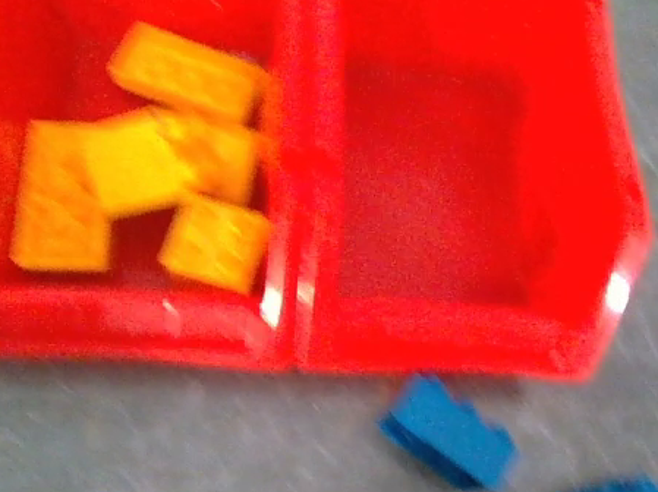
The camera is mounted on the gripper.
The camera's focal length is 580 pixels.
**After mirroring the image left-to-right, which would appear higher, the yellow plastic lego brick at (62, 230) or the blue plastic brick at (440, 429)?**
the yellow plastic lego brick

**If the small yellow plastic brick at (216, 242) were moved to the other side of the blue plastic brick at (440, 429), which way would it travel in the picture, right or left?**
right

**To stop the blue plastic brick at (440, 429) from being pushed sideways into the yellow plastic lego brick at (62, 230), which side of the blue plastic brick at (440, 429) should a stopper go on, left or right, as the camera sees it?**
left

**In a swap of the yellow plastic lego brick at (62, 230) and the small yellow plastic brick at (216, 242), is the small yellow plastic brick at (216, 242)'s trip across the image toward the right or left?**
left

